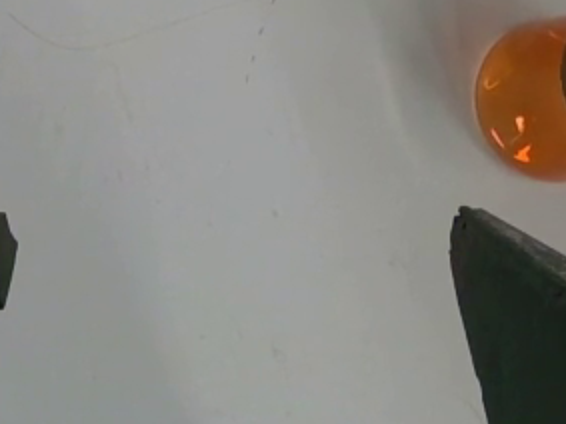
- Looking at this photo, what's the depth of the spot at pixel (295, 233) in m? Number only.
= 0.413
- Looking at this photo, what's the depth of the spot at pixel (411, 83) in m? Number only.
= 0.428
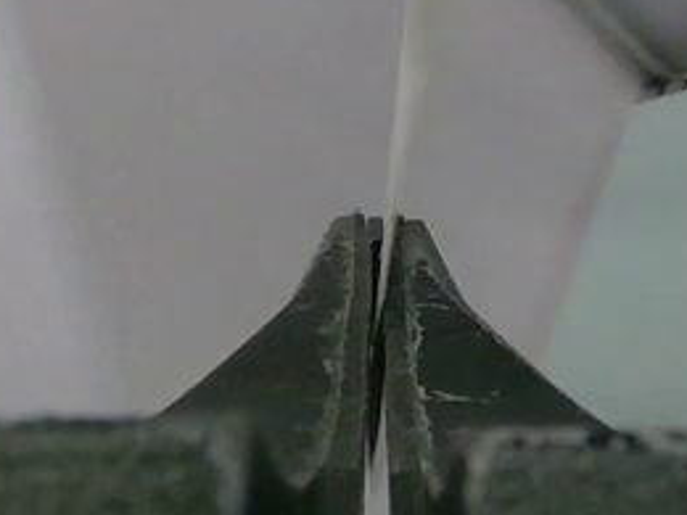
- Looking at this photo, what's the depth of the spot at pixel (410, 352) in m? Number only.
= 0.099
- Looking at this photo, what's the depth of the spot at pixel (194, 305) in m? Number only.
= 0.704
